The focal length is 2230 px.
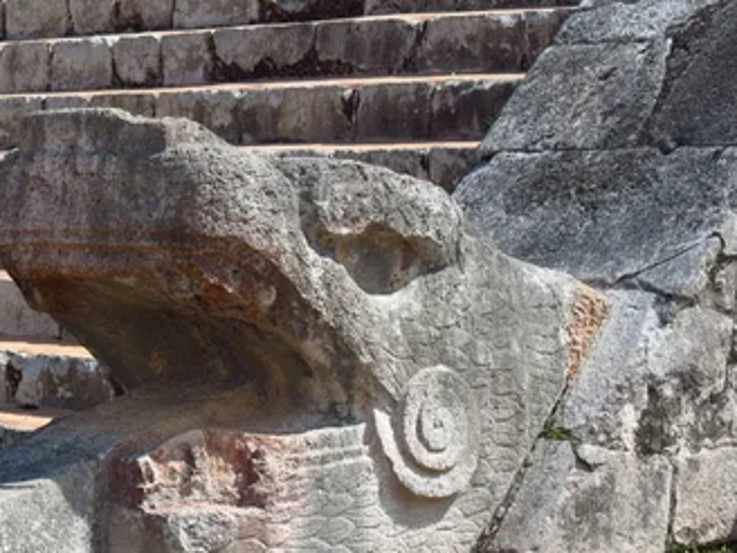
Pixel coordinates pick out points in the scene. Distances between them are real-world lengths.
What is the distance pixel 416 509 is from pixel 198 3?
4.56 m

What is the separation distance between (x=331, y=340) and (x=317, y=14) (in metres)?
4.05

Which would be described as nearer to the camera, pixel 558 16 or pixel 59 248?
pixel 59 248

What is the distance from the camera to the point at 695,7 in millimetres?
7097

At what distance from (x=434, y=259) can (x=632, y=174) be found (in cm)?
114

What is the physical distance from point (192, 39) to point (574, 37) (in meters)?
2.61

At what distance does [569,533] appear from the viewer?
19.5ft

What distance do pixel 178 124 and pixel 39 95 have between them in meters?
4.70

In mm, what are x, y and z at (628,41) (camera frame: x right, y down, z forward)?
(829, -750, 7166)

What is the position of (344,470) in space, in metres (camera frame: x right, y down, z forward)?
(-0.06, 0.49, 5.59)

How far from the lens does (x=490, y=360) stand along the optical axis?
5.85 metres

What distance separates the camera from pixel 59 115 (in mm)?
5400

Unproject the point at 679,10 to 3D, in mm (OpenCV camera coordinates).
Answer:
(988, -845, 7131)

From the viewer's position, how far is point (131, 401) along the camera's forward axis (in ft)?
19.2

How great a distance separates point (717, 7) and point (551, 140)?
2.19 ft

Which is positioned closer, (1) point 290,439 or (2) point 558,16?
(1) point 290,439

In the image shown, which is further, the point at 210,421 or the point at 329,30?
the point at 329,30

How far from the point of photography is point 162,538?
5.42 metres

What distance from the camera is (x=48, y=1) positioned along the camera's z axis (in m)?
10.5

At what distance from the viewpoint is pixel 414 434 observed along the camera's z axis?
5.69 metres

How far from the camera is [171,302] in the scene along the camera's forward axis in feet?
17.9
